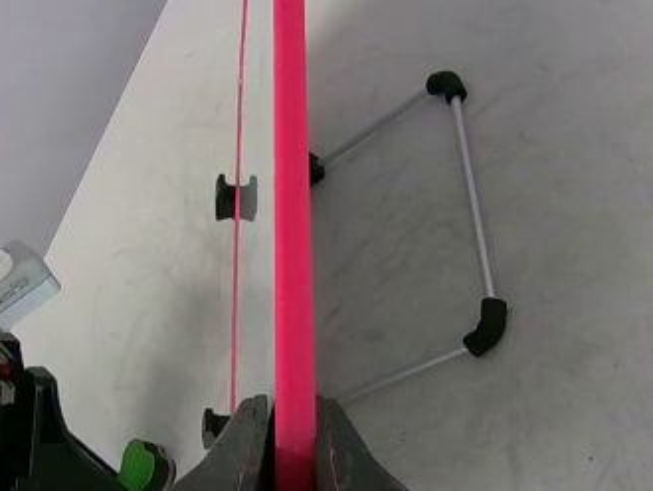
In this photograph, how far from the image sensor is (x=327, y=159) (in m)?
0.456

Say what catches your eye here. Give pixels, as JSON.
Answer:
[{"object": "wire stand", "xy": [475, 218]}]

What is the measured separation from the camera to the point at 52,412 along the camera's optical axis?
379 millimetres

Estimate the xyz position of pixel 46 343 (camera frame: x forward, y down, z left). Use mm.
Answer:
(664, 86, 246)

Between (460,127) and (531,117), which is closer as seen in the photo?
(531,117)

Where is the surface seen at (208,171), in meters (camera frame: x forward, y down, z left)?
(0.563, -0.053, 0.085)

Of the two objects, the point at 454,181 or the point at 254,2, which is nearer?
the point at 454,181

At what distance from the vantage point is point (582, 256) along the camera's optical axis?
0.311 metres

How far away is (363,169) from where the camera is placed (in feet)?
1.419

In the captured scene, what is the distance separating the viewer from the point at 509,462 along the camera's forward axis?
0.298 metres

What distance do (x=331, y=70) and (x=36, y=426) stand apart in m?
0.275

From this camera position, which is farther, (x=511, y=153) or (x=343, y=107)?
(x=343, y=107)

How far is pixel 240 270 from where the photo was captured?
0.485 m

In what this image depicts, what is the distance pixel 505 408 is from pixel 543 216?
3.28 inches

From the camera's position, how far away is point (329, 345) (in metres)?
0.397

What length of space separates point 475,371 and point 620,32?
0.156m

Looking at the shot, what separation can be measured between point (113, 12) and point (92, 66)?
0.056 meters

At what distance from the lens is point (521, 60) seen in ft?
1.239
